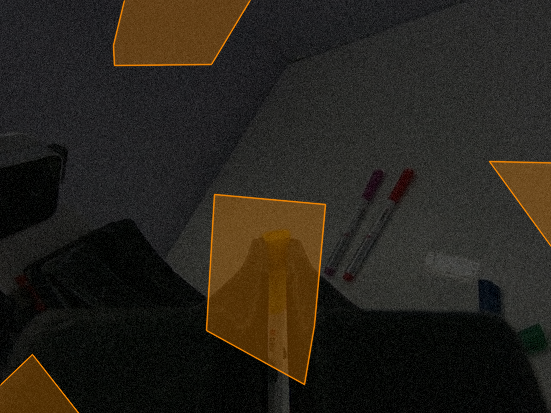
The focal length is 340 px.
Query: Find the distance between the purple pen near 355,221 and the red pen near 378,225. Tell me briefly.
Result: Around 1.3 inches, point to point.
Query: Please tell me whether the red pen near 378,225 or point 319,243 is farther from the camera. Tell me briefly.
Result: point 319,243
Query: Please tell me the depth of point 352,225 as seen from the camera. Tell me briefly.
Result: Approximately 15.5 inches.
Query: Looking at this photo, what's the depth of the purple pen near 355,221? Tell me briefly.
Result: Somewhere near 15.5 inches.
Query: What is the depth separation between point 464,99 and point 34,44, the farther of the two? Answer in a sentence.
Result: Point 34,44 is farther by 7.1 inches.
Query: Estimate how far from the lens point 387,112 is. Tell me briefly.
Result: About 18.6 inches.
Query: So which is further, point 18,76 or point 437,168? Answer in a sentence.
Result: Point 18,76, it's more distant.
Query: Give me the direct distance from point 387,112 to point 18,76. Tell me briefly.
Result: About 23.9 inches, straight-line.
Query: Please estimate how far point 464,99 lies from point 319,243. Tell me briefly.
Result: Somewhere around 9.4 inches.
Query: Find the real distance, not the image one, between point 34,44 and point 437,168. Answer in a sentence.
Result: It comes to 26.3 inches.
